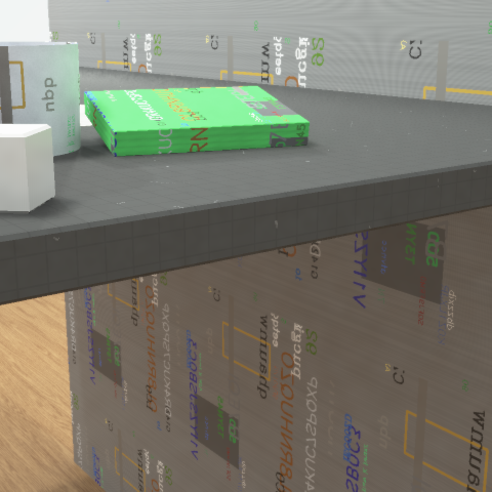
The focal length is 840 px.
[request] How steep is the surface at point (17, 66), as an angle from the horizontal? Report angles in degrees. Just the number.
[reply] 89
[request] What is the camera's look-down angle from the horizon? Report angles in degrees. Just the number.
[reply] 15
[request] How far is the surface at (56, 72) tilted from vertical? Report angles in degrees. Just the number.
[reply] 1
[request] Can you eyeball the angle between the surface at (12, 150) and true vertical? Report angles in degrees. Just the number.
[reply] 0
